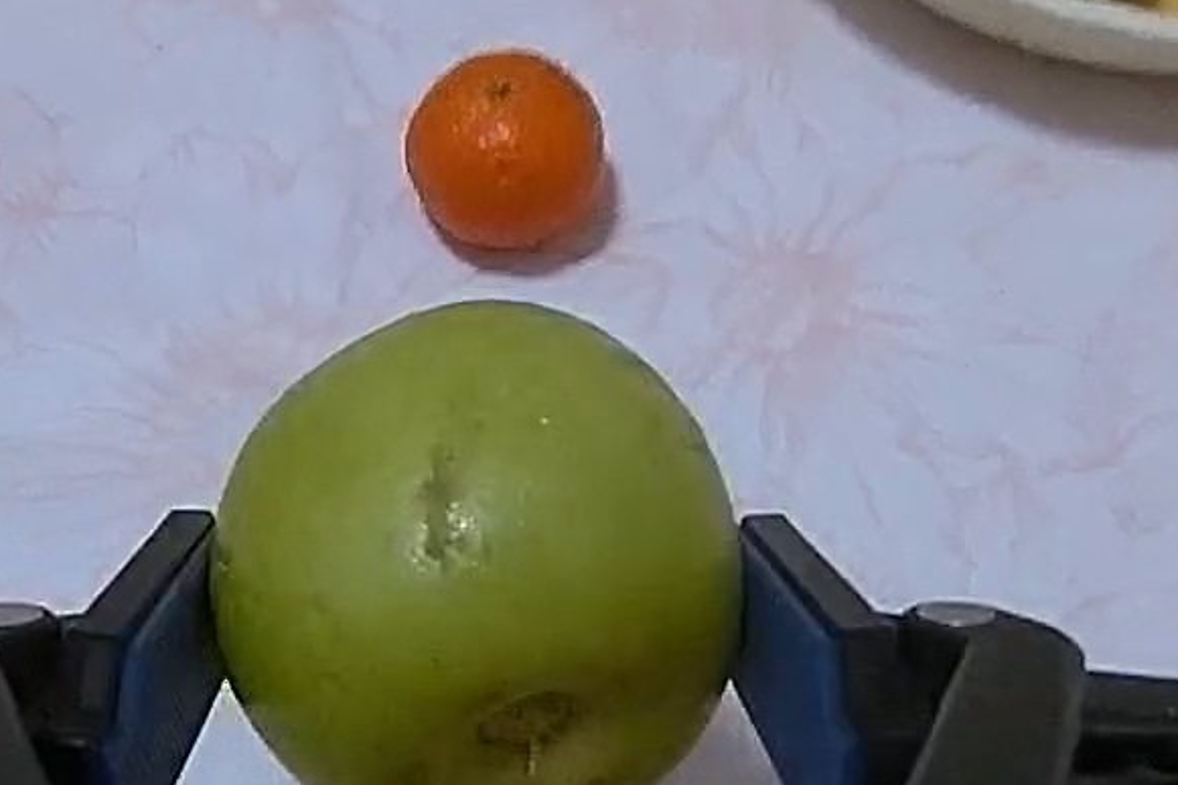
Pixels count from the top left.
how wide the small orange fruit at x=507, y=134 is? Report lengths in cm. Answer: 3.6 centimetres
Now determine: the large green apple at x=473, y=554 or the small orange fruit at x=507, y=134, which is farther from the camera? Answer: the small orange fruit
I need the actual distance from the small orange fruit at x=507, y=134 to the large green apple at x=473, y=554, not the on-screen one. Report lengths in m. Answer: 0.156 metres
